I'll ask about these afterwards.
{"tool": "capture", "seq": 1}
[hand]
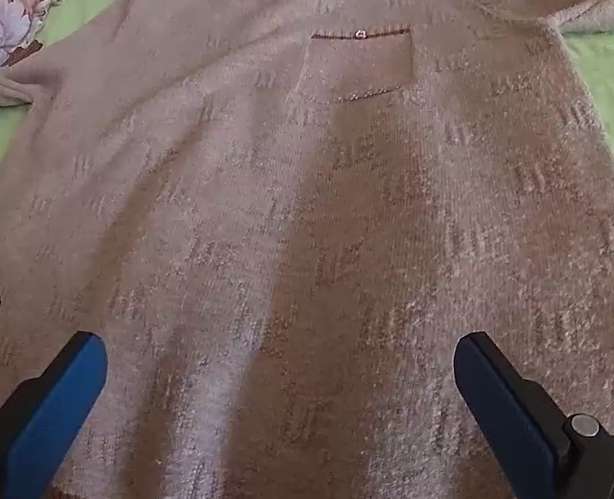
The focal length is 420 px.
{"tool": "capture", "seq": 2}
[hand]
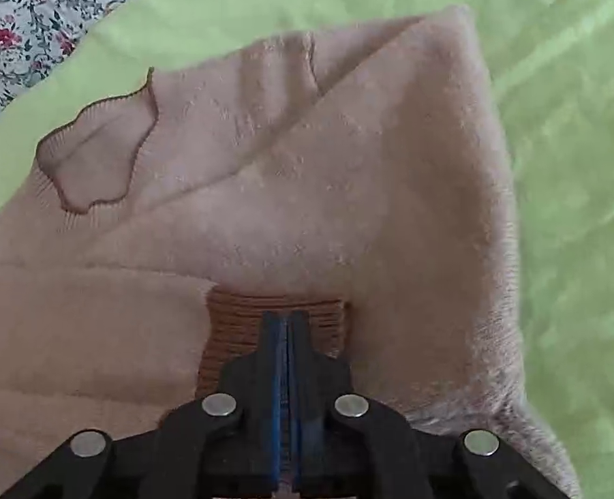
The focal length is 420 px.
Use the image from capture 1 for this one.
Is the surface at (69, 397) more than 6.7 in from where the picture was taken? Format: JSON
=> {"answer": false}
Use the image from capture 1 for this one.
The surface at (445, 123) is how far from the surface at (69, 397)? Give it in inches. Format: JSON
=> {"answer_in": 8.5}
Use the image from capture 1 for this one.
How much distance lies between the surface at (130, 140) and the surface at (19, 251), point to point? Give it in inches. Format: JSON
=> {"answer_in": 4.5}
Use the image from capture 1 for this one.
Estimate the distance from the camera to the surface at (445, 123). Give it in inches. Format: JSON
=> {"answer_in": 8.6}
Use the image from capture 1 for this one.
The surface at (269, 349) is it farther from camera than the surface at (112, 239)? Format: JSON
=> {"answer": false}
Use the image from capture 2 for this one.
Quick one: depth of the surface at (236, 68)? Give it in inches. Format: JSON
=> {"answer_in": 8.9}
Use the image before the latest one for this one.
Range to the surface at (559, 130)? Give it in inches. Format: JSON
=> {"answer_in": 7.2}
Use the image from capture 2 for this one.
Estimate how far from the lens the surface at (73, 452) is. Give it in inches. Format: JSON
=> {"answer_in": 2.5}
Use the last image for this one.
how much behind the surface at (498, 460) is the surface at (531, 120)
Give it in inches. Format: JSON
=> {"answer_in": 3.0}
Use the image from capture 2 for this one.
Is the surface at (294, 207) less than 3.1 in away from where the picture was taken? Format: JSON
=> {"answer": false}
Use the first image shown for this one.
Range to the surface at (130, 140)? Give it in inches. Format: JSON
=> {"answer_in": 10.7}
